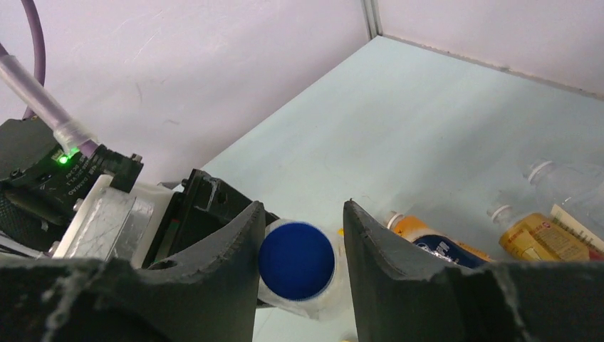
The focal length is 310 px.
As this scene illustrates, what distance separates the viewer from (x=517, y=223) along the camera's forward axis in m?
0.381

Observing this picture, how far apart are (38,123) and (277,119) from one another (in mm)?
608

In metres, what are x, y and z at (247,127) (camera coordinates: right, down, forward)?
(-0.155, -0.118, 0.835)

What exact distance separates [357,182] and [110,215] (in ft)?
1.578

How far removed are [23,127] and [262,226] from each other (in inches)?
6.65

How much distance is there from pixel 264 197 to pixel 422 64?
48.2 centimetres

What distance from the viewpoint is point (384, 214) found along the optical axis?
515 millimetres

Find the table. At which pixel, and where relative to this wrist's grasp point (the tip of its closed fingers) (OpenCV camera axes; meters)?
(427, 121), offset (0.246, -0.117, 0.460)

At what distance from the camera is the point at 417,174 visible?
1.772 ft

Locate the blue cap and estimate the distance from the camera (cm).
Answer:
[295,261], 11.4 cm

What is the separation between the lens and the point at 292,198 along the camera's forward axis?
60.4cm

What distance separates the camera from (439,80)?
0.670m

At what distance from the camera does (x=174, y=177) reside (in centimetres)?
79.1

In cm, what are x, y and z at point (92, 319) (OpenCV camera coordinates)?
(-2.6, 1.8, 3.7)

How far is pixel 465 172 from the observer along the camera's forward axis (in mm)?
512

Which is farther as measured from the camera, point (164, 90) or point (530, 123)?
point (164, 90)

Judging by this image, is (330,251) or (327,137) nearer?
(330,251)

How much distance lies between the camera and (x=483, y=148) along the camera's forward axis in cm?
52.9

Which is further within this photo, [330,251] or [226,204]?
[226,204]
